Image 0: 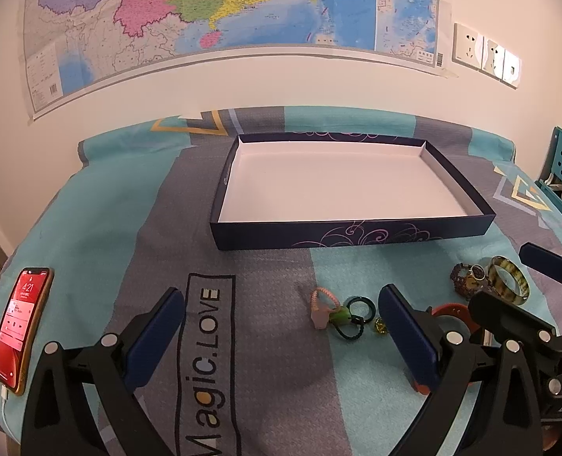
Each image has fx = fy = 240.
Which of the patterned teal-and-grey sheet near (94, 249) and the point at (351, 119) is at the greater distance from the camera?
The point at (351, 119).
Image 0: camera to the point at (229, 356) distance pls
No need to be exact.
About 138 mm from the camera.
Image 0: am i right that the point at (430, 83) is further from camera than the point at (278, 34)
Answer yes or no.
Yes.
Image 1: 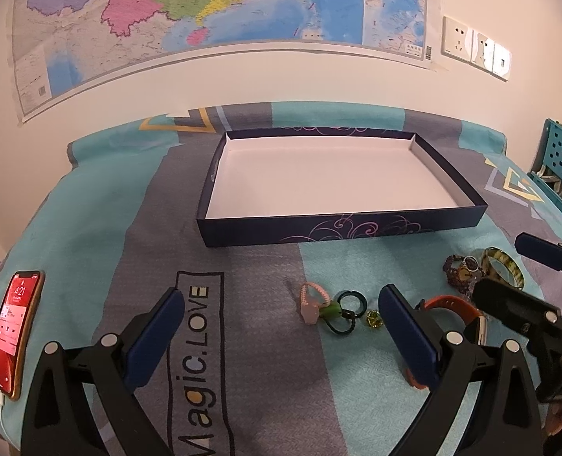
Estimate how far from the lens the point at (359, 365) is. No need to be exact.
That's 129 mm.
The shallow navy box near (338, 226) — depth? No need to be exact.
It's about 193 mm away.
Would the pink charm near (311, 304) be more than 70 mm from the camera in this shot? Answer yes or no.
Yes.
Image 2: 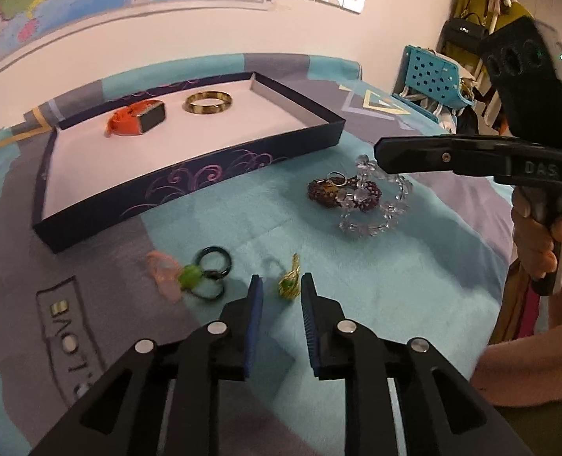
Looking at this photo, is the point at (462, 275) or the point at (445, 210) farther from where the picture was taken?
The point at (445, 210) is more distant.
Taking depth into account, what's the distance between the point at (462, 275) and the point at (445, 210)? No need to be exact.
It comes to 82 mm.
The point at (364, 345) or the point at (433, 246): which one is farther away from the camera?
The point at (433, 246) is the farther one.
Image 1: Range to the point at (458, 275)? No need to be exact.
Roughly 159 mm.
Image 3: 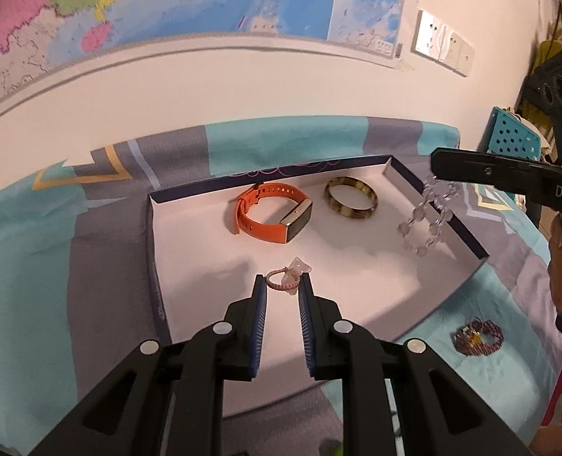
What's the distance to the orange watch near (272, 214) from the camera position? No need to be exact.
Depth: 229 mm.
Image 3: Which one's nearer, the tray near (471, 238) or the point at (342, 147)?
The tray near (471, 238), I think.
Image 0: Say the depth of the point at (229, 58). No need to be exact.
Somewhere near 317 mm.
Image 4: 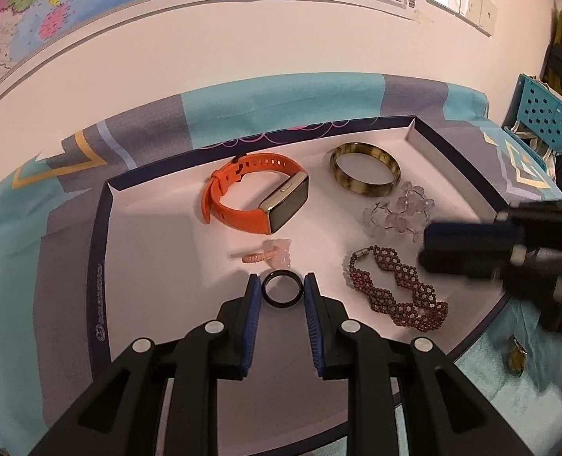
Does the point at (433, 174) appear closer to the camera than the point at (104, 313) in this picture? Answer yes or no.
No.
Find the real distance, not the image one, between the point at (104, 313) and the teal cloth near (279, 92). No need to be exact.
Just about 247 mm.
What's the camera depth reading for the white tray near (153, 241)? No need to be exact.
It's 146 mm away.
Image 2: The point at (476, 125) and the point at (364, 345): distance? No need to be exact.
The distance is about 1338 mm.
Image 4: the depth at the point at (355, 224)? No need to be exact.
The point at (355, 224) sits about 158 mm away.
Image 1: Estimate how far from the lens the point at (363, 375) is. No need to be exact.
Maybe 124 mm.
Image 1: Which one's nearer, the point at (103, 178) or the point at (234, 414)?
The point at (234, 414).
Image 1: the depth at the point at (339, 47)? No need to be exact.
That's 311 mm.
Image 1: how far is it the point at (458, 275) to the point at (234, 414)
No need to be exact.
approx 194 mm
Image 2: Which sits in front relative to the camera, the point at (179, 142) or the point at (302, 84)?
The point at (179, 142) is in front.
